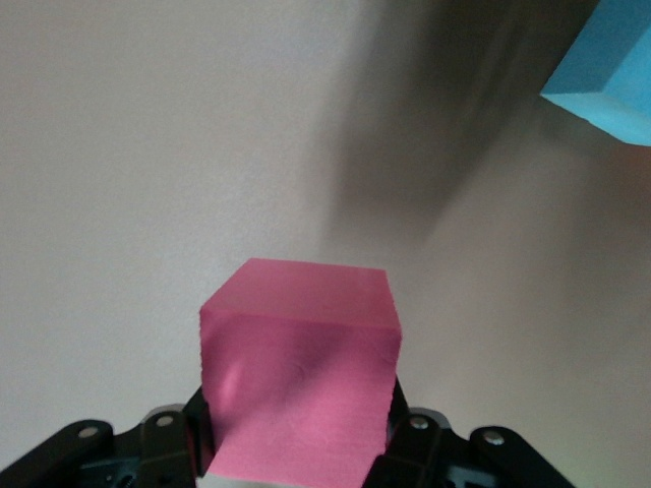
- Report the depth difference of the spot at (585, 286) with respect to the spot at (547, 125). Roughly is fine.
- 4 centimetres
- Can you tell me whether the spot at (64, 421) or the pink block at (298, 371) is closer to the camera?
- The pink block at (298, 371)
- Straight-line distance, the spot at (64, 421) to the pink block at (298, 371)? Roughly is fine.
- 32 centimetres
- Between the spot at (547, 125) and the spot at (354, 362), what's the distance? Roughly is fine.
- 20 centimetres
